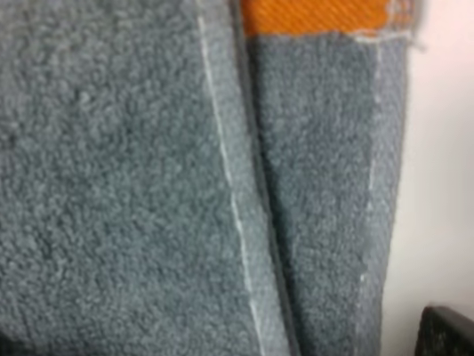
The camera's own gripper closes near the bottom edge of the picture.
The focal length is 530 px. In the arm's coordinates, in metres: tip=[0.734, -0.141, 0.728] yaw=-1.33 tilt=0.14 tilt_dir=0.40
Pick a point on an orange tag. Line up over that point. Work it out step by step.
Orange tag: pixel (314, 15)
Spot straight below the gripper: (208, 354)
Error right in the image ≈ 0.020 m
Error up in the image ≈ 0.070 m
Image right, in the arm's axes = (cos(yaw), sin(yaw)) = (cos(-1.33), sin(-1.33)) = (0.238, -0.971)
Image up, in the arm's axes = (-sin(yaw), cos(yaw)) = (0.971, 0.238)
Move = error right * image right + error up * image up = 0.020 * (0.238, -0.971) + 0.070 * (0.971, 0.238) = (0.073, -0.003) m
New position = tip + move = (0.734, -0.141) + (0.073, -0.003) = (0.807, -0.144) m
Length of the move = sqrt(0.073^2 + (-0.003)^2) = 0.073 m
Lined up before moving (within 0.02 m)? 0.073 >= 0.02, so no
